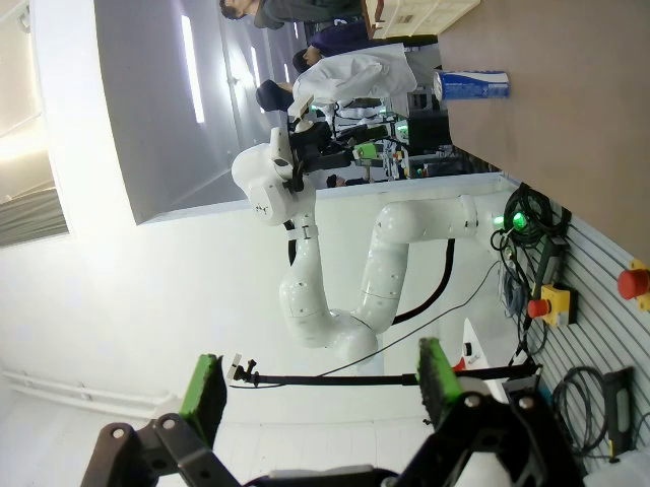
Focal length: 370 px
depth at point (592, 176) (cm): 35
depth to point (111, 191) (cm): 190
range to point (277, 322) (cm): 219
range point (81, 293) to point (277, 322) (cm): 144
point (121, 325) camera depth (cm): 225
